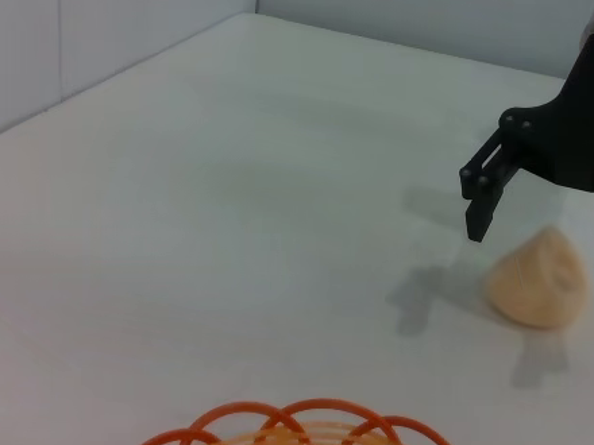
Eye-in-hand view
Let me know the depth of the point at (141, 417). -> around 368 mm
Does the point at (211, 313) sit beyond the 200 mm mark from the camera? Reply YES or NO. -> YES
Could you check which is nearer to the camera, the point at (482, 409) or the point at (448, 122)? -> the point at (482, 409)
